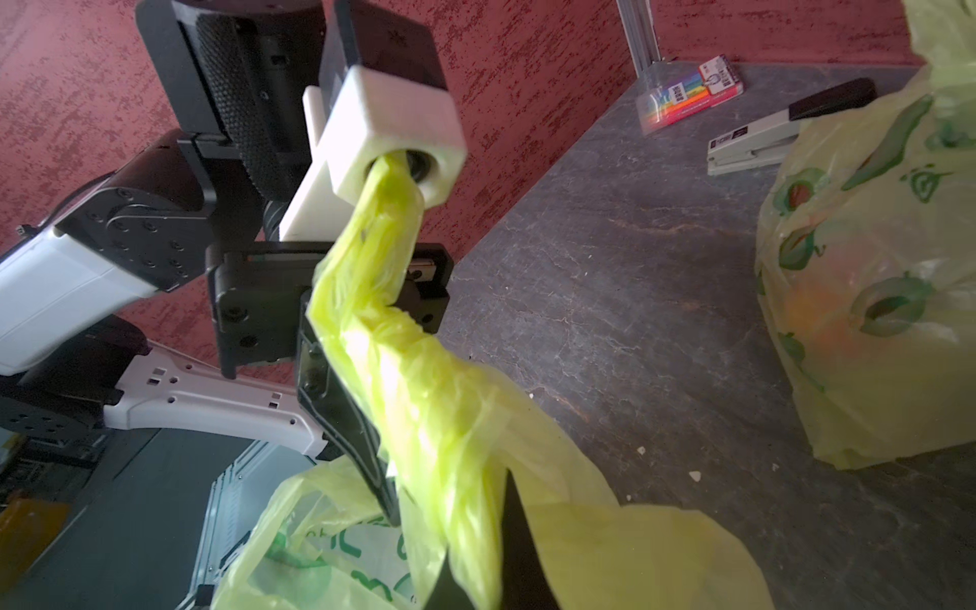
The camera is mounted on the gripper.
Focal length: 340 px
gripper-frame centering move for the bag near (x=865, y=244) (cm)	23.5 right / 2.1 up
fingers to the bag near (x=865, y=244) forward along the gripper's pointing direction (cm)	14.2
